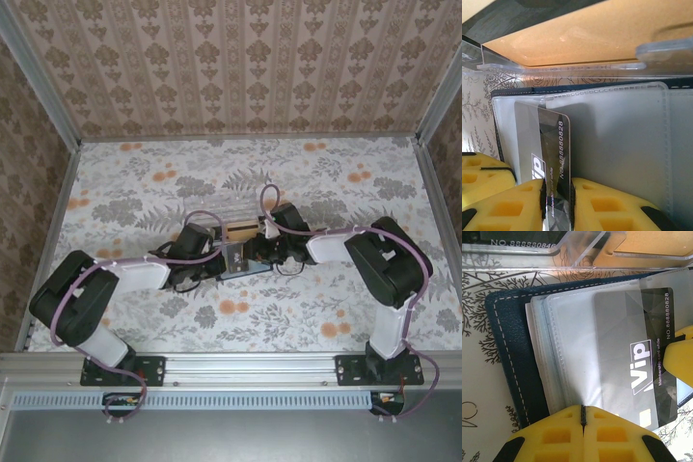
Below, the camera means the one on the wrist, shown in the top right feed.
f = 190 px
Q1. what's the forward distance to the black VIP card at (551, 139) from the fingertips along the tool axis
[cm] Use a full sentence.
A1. The forward offset of the black VIP card at (551, 139) from the gripper's fingertips along the tool axis is 0.6 cm.

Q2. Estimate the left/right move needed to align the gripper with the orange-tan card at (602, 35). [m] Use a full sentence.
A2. With respect to the gripper tips, the lateral displacement of the orange-tan card at (602, 35) is 0.012 m to the right.

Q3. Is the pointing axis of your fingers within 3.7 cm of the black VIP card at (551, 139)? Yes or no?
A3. Yes.

